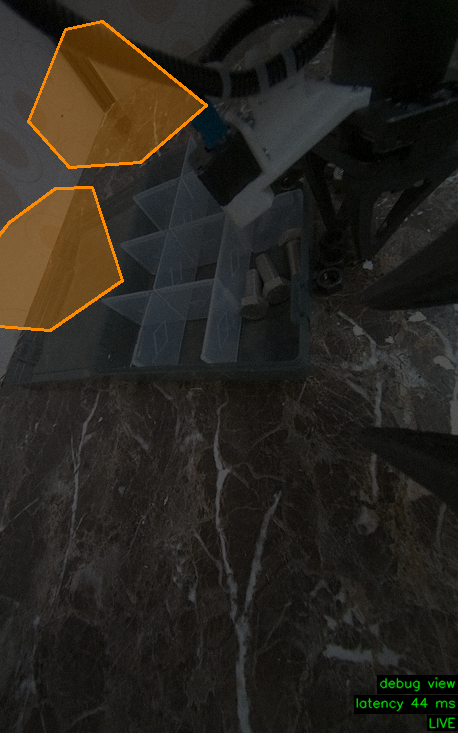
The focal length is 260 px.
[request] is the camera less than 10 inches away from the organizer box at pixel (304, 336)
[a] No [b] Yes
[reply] [b]
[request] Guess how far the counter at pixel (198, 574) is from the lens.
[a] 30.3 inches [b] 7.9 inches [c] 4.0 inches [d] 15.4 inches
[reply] [b]
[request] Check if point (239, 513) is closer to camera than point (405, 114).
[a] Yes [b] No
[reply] [b]
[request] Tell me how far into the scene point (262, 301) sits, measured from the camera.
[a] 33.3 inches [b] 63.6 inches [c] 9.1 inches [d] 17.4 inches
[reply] [c]
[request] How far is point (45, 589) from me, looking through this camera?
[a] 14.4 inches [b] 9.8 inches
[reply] [b]
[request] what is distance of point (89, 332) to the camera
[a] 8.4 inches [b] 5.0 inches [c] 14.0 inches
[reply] [c]
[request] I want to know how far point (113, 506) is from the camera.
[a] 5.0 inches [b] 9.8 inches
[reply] [b]
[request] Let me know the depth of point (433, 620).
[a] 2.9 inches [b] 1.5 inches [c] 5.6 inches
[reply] [c]
